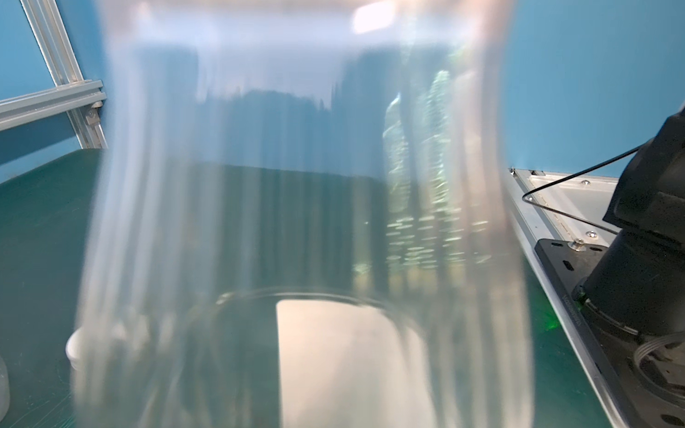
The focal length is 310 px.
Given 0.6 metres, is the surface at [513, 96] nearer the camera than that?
Yes.
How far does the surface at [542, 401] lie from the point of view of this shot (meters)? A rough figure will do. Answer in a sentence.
From the viewpoint of this photo, the surface at [542, 401] is 0.20 metres away.
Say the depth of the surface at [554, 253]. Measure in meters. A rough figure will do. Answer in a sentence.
In camera coordinates, the surface at [554, 253] has a depth of 0.32 metres.
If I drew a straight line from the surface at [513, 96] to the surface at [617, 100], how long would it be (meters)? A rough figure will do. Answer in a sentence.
The estimated distance from the surface at [617, 100] to the surface at [513, 96] is 0.12 metres.
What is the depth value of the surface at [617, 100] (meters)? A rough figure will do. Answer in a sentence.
From where the picture was taken, the surface at [617, 100] is about 0.46 metres away.
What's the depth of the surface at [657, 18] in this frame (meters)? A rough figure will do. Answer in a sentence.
The image puts the surface at [657, 18] at a depth of 0.42 metres.
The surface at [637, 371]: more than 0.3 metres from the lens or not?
No.
